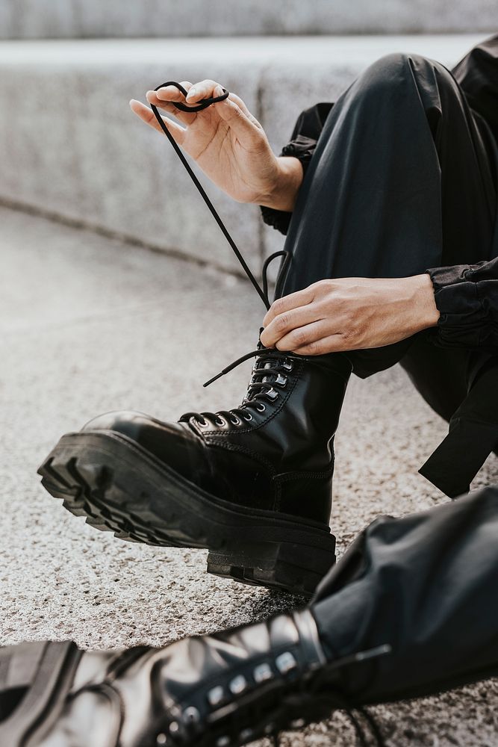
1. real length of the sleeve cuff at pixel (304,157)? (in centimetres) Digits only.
11.0
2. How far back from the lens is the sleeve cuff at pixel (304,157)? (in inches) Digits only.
53.0
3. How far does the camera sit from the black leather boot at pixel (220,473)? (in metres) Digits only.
1.045
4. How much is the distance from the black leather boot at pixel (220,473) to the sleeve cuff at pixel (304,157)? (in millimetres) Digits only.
457
